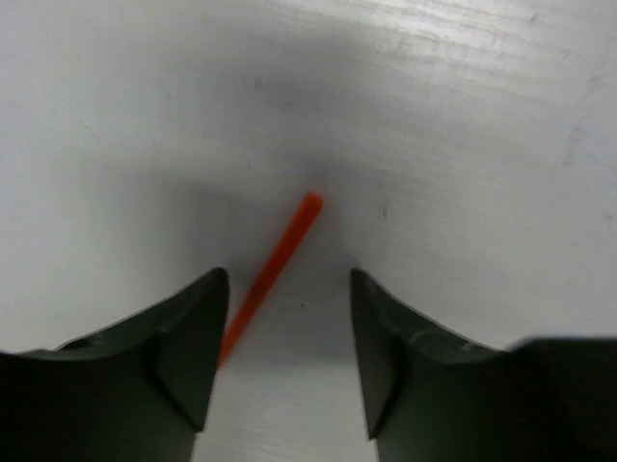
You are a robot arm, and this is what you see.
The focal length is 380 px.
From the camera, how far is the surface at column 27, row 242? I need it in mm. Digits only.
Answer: 157
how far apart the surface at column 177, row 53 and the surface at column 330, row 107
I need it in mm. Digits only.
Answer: 52
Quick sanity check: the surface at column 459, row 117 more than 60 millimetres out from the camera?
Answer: yes
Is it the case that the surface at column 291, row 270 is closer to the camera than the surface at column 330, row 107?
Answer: no
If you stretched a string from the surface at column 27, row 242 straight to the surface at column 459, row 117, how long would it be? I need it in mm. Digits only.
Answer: 174
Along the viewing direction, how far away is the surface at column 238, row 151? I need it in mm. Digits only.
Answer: 132
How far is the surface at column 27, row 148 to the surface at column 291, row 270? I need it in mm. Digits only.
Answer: 109
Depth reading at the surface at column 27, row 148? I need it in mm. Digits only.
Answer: 138
